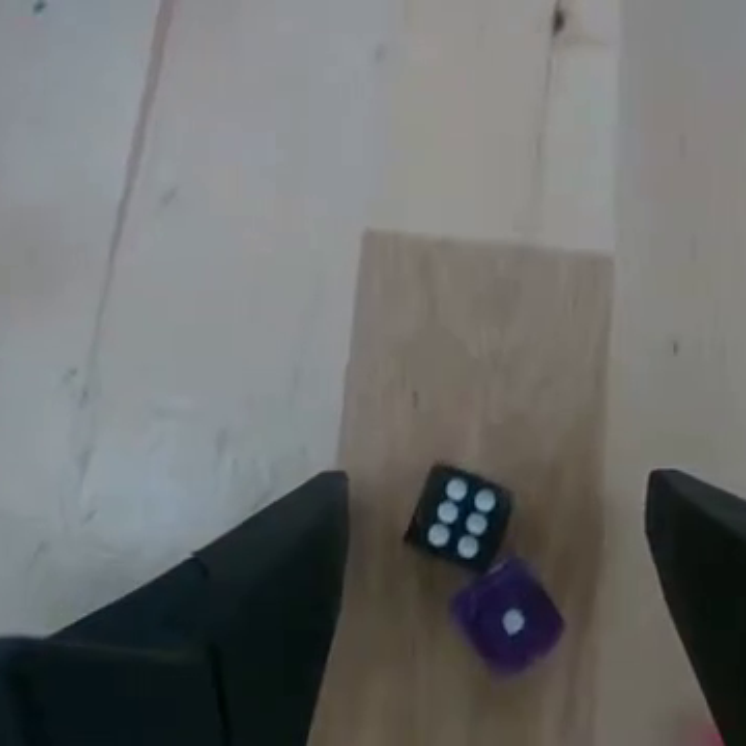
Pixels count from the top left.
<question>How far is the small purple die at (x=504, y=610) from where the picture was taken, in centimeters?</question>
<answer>9.8 cm</answer>
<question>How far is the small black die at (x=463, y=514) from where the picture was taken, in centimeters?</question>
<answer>10.0 cm</answer>
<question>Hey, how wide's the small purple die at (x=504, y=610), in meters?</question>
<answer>0.013 m</answer>
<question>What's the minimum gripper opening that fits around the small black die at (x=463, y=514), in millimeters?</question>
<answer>14 mm</answer>
